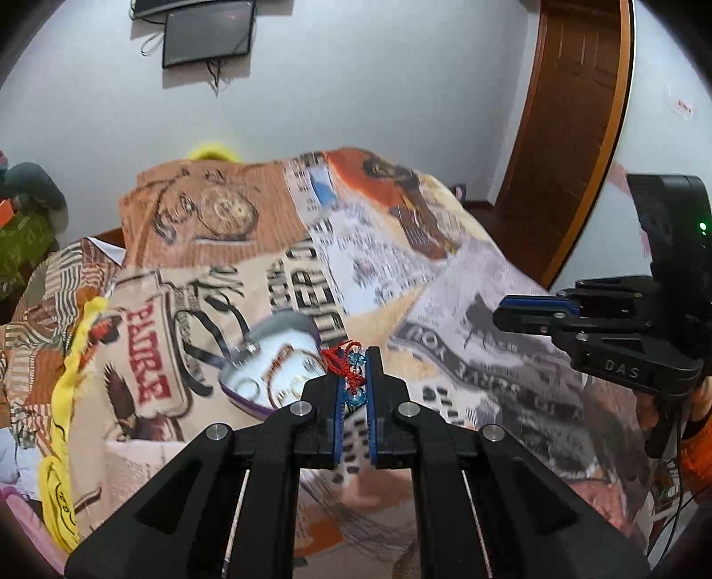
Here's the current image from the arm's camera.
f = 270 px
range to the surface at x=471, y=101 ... 1392mm.
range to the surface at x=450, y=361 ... 228mm.
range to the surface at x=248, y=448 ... 64mm.
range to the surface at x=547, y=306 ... 144mm.
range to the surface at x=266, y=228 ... 514mm.
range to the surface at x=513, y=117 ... 1559mm.
